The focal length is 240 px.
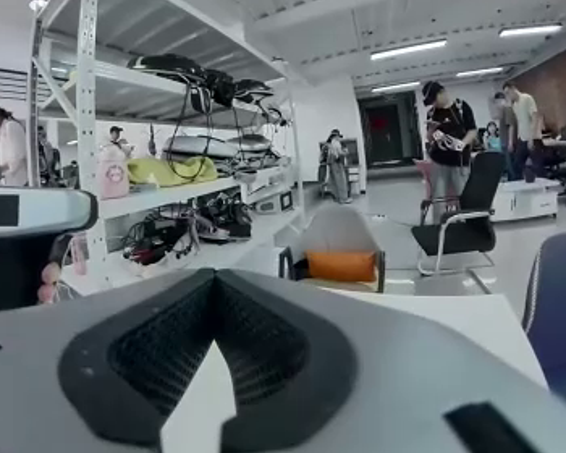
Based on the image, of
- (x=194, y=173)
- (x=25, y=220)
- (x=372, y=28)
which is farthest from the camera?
(x=372, y=28)

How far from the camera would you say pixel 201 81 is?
36.38 inches

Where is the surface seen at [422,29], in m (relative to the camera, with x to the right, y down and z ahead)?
(2.572, -2.956, 3.122)

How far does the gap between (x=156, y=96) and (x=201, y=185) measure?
0.434 m

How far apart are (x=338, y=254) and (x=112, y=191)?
112.9 centimetres

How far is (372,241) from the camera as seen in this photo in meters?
1.306

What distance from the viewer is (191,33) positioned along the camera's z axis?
0.974 metres

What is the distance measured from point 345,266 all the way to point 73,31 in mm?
1862

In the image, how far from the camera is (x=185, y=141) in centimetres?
116.3

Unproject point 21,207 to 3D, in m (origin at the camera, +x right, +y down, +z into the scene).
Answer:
(-0.155, 0.001, 0.098)

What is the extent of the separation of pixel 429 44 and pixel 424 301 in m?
4.062

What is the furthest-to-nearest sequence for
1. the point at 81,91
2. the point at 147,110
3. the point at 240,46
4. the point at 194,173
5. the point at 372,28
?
the point at 372,28 → the point at 240,46 → the point at 147,110 → the point at 194,173 → the point at 81,91

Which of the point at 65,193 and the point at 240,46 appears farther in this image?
the point at 240,46

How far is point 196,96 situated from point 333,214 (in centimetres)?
98.9

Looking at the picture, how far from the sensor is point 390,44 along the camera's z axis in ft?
12.159

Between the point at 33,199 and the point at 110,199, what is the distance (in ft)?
1.972

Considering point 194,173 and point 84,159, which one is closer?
point 84,159

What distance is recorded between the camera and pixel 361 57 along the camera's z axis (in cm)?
401.4

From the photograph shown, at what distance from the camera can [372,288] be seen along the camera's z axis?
1.314 metres

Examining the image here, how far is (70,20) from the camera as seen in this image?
1.811ft

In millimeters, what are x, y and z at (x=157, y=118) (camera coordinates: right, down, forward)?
(-797, -671, 1321)

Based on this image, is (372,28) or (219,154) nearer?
(219,154)

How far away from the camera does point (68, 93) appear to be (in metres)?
0.541
